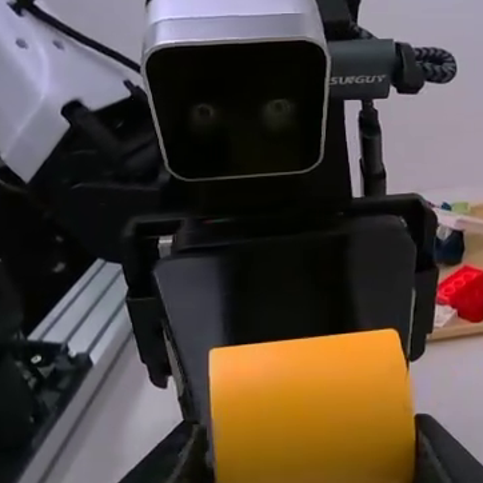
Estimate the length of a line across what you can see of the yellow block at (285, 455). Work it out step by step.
Actual span ≈ 3.0 cm
Edges: (215, 460), (414, 446)
Apparent span = √((414 − 215)² + (460 − 446)²) = 199 px
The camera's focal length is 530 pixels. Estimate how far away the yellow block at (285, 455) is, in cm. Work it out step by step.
Distance from the camera = focal length × actual span ÷ apparent span = 530 × 3.0 ÷ 199 = 8.0 cm
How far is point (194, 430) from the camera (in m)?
0.087
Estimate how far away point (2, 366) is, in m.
0.404
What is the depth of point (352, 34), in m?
0.128
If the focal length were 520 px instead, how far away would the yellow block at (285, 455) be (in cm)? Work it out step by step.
Distance from the camera = focal length × actual span ÷ apparent span = 520 × 3.0 ÷ 199 = 7.8 cm
